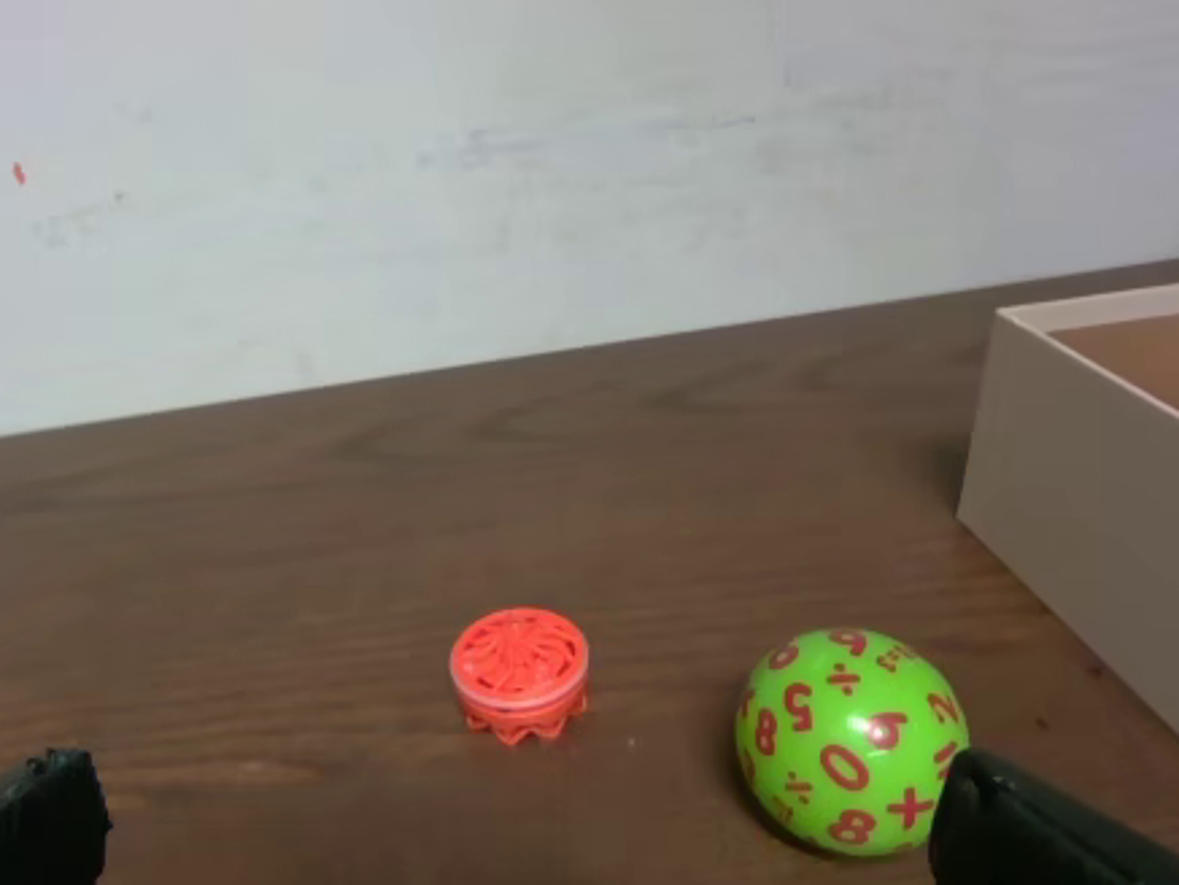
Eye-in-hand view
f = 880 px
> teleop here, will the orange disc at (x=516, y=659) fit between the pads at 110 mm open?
Yep.
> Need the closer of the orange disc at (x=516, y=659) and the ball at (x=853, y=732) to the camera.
The ball.
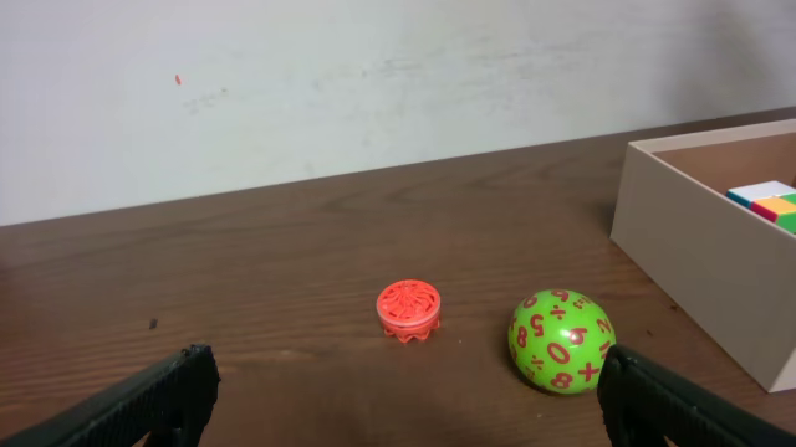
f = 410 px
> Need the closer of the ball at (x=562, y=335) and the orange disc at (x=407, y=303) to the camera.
The ball.
